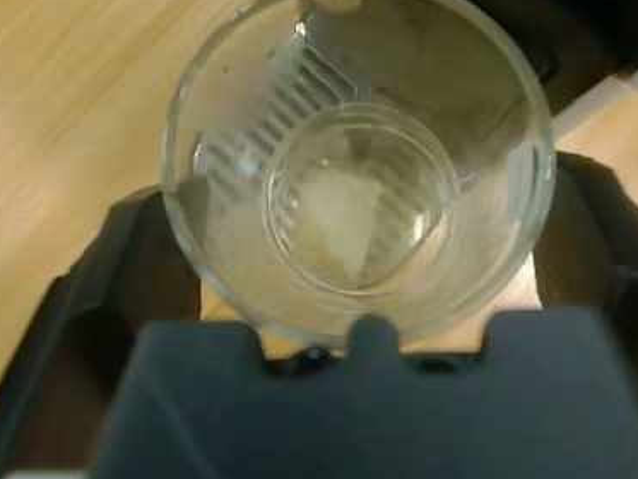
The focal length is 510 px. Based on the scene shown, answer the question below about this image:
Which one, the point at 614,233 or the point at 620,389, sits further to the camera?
the point at 614,233

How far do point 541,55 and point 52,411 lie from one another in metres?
0.097

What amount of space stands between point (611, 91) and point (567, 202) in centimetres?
2.2

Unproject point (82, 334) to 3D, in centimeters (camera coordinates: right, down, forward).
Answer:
(-3.6, 1.4, 8.0)

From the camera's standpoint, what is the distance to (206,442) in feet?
0.162

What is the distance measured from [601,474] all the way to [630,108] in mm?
204

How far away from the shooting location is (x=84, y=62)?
21.0cm

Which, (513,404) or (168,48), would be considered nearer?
(513,404)

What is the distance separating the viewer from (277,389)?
53mm

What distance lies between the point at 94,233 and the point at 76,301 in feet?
0.430

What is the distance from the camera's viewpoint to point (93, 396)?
8.2cm

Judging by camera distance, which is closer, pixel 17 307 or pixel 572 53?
pixel 572 53

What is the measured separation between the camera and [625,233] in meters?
0.081

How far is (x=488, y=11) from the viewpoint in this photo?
89mm

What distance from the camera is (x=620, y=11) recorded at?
0.074m

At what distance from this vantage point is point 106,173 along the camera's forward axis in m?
0.205

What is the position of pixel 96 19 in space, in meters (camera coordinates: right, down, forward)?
(-0.091, -0.090, 0.211)

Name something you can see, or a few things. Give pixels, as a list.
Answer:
- tumbler [361, 175]
